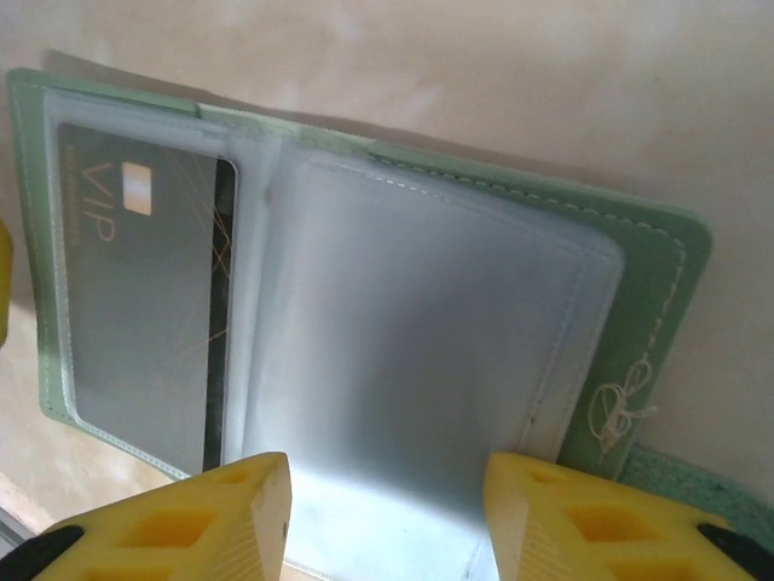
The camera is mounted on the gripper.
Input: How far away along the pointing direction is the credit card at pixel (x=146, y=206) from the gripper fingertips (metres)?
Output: Around 0.039 metres to go.
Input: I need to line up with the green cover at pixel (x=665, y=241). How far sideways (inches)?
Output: Around 1.7 inches right.
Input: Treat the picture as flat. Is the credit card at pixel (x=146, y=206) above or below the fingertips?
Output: The credit card at pixel (x=146, y=206) appears above the fingertips in the picture.
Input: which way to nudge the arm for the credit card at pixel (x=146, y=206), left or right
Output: Left!
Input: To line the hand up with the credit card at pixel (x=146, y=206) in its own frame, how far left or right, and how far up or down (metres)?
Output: It's 0.056 metres left and 0.043 metres up in the gripper's frame.
